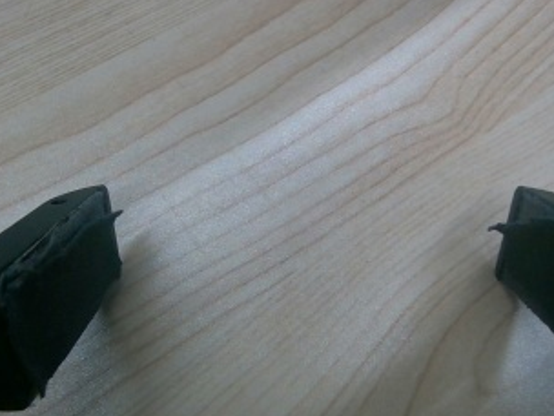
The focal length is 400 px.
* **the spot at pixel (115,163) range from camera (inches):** 4.5
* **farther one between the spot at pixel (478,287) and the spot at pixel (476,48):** spot at pixel (476,48)
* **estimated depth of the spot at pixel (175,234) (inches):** 4.2
